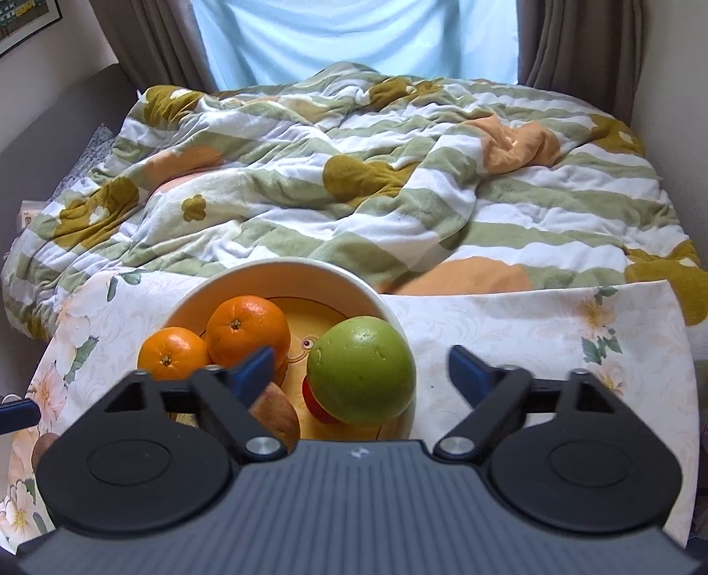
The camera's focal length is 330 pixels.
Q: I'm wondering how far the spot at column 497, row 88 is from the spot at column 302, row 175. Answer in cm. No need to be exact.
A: Approx. 69 centimeters
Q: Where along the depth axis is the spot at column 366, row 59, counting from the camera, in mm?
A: Approx. 1113 millimeters
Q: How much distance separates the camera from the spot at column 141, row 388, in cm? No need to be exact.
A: Approx. 7 centimeters
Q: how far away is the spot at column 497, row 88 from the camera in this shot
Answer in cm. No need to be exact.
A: Approx. 83 centimeters
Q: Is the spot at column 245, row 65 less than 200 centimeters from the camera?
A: Yes
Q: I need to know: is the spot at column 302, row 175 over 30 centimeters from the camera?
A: Yes
